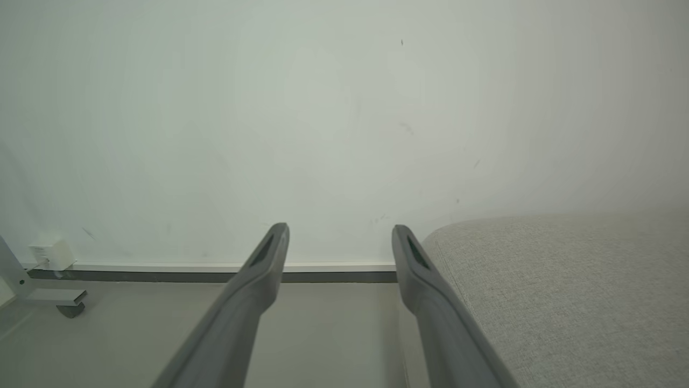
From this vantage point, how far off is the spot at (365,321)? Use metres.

0.651 metres

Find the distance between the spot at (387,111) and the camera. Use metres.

0.542 metres

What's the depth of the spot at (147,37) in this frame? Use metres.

0.500 metres

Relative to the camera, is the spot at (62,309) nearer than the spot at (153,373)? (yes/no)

no

